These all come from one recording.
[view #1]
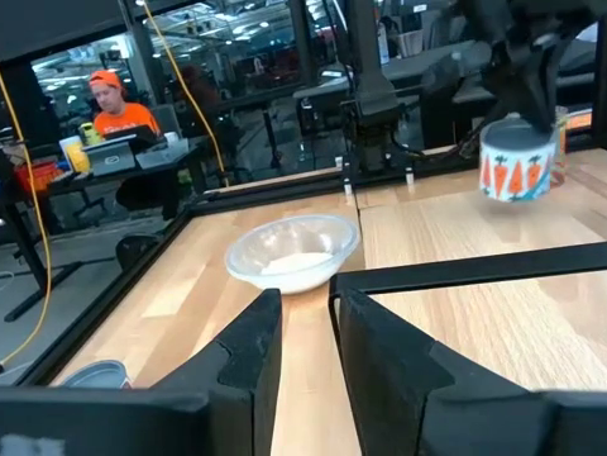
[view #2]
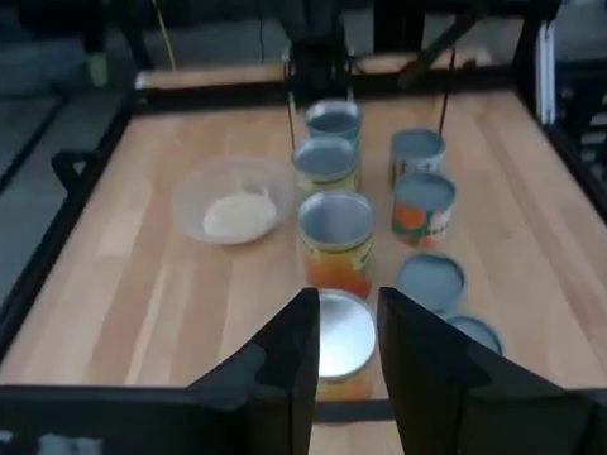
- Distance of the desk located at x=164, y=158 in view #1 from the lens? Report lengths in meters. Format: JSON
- {"value_m": 2.05}
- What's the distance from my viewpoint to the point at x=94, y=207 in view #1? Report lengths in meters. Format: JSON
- {"value_m": 3.67}
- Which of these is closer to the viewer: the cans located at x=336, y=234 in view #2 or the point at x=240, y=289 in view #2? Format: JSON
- {"value": "cans located at x=336, y=234 in view #2"}
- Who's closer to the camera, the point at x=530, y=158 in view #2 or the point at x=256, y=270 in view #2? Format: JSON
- {"value": "point at x=256, y=270 in view #2"}
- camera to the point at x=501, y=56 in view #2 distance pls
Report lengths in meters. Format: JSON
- {"value_m": 0.81}
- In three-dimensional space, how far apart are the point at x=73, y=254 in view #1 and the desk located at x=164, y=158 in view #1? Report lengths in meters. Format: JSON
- {"value_m": 1.94}
